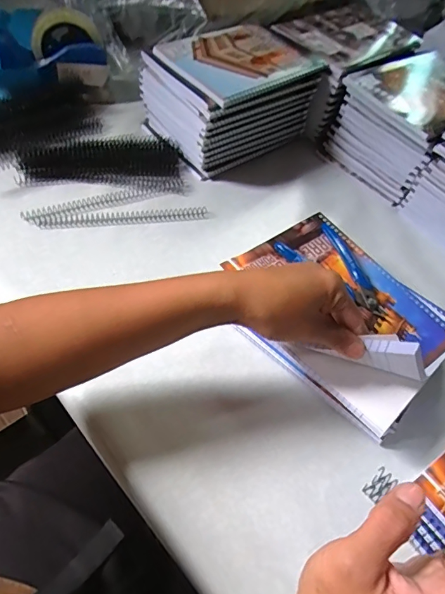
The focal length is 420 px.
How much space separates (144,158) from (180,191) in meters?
0.08

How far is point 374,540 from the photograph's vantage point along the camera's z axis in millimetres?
211

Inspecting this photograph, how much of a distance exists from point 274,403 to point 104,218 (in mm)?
308

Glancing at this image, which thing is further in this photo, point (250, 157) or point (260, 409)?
point (250, 157)

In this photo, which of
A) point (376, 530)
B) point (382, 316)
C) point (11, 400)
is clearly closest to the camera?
point (376, 530)

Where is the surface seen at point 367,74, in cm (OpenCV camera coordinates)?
(19.6, -30.1, 56.6)

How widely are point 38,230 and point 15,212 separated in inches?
1.44

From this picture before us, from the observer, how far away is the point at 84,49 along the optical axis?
625 millimetres

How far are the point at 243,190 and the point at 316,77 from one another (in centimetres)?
18.8

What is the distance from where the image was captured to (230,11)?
0.79m

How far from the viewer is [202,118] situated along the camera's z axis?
52.5 cm

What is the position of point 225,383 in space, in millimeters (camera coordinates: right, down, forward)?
(3, 87, 419)

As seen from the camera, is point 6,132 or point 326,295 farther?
point 6,132

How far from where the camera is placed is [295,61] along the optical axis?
588 millimetres

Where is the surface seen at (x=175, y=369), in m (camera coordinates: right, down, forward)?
(-0.047, 0.072, 0.420)

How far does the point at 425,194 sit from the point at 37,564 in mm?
605

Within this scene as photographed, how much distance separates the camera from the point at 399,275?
53.4 centimetres

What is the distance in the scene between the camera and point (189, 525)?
341 millimetres

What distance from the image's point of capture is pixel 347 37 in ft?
2.08

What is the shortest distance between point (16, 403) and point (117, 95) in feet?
1.78

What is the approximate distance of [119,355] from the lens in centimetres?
30.8

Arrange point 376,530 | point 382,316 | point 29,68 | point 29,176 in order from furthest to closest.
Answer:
point 29,68 > point 29,176 > point 382,316 > point 376,530
